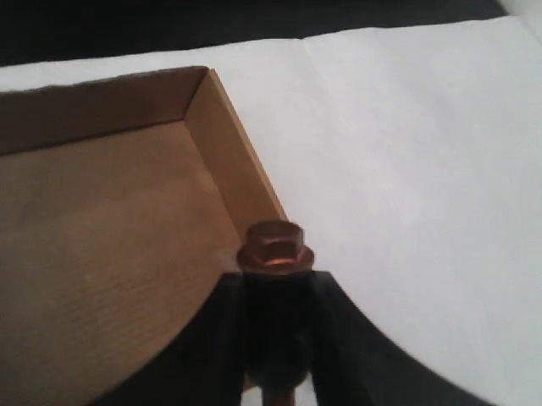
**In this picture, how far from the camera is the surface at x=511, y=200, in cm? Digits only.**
31.9

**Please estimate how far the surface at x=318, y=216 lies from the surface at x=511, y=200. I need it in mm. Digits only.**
172

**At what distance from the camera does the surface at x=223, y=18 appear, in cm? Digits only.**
27.2

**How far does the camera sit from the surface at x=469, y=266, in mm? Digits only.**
276

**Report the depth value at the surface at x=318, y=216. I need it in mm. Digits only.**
241

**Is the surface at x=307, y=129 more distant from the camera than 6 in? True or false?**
True

